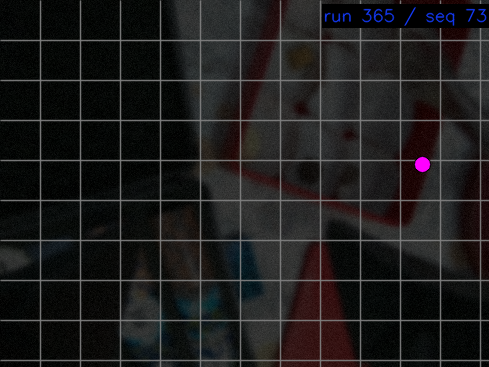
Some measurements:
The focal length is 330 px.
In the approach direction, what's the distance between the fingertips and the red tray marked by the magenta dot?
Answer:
159 millimeters.
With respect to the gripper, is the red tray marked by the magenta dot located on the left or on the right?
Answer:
Right.
